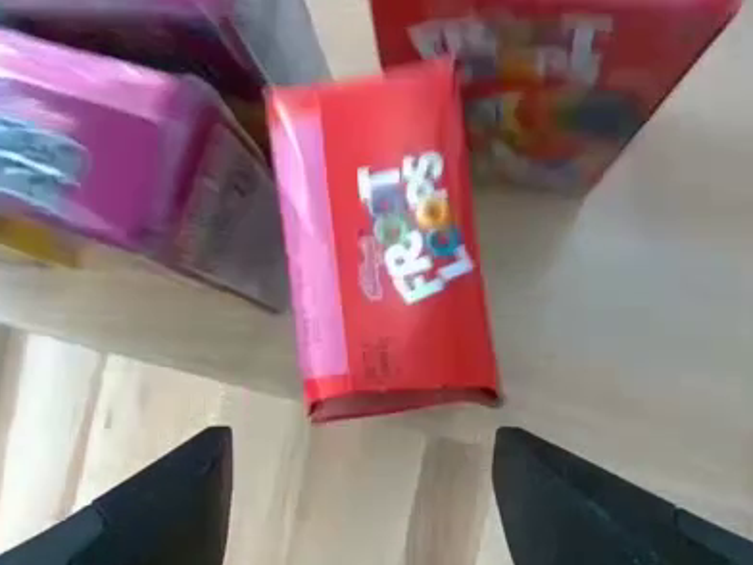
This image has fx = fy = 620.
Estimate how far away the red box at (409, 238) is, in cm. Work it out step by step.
True size ≈ 3.6 cm
Endpoints: (289, 255), (475, 230)
Size in the image = √((475 - 289)² + (255 - 230)²) = 188 px
Distance = focal length · true size / size in the image = 620 · 3.6 / 188 = 11.9 cm
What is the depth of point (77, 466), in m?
0.434
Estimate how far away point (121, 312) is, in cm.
26.9
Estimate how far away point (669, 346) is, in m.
0.232
